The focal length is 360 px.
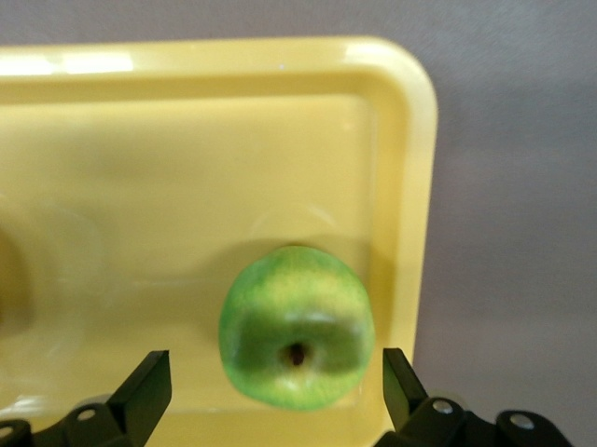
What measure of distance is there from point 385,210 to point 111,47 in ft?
0.497

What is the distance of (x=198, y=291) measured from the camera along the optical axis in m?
0.226

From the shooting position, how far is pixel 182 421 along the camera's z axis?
258mm

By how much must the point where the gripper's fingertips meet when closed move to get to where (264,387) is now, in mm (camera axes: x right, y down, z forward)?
(-6, 15, 1)

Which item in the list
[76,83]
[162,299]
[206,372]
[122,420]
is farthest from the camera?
[206,372]

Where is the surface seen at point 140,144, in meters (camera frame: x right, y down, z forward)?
(-0.087, -0.044, 0.196)

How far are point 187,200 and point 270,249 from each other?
0.182ft

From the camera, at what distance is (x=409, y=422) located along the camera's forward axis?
0.097 meters

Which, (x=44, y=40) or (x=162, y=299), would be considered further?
(x=162, y=299)

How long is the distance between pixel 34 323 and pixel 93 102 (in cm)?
15.3

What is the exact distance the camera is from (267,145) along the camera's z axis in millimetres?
196

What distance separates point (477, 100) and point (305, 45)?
10.0 centimetres

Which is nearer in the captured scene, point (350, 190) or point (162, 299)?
point (350, 190)

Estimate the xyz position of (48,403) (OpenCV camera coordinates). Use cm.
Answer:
(-18.2, 12.9, 25.8)

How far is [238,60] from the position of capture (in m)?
0.157

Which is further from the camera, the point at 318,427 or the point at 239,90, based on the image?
the point at 318,427

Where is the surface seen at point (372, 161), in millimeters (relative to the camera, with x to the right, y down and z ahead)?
(39, -35, 198)

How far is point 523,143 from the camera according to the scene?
20.1 cm

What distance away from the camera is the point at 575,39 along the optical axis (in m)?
0.183

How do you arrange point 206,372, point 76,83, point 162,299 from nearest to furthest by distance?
point 76,83 → point 162,299 → point 206,372

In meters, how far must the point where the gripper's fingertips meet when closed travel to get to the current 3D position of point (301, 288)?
0.033

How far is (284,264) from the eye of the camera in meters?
0.174

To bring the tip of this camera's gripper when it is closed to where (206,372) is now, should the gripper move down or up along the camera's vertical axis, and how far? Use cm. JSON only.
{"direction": "down", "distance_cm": 4.3}

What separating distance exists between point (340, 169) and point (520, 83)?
0.105m

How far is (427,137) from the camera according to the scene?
0.168 metres

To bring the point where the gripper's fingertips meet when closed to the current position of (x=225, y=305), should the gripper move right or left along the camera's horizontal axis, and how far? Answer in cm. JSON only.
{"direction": "left", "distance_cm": 2.6}

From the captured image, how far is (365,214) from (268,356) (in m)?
0.095
